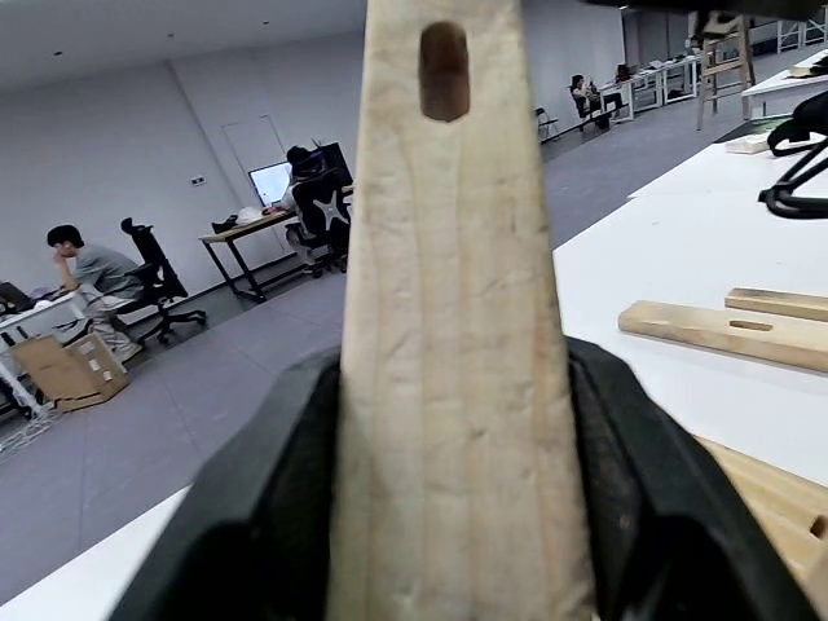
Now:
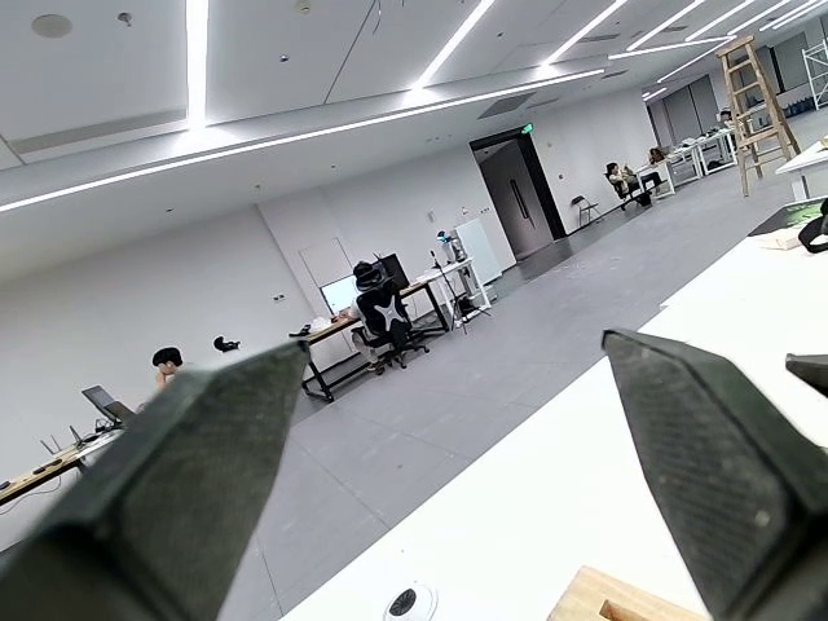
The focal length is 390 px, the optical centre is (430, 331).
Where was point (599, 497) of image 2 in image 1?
hidden
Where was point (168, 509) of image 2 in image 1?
on the gripper
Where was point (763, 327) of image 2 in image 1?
[723, 219]
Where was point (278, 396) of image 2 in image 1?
on the gripper
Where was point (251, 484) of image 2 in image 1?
on the gripper
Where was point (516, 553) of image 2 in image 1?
hidden
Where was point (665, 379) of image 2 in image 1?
on the gripper
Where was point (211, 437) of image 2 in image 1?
on the gripper
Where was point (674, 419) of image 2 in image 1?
on the gripper
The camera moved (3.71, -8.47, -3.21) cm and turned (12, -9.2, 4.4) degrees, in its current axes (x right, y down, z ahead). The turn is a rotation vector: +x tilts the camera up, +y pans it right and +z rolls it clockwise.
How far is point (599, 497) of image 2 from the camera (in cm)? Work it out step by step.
Match in image 1: hidden, so can't triangulate
Estimated depth: about 41.3 cm
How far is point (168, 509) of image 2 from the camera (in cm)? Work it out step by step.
Match in image 1: it moves with the camera, so can't triangulate
Estimated depth: about 5.4 cm
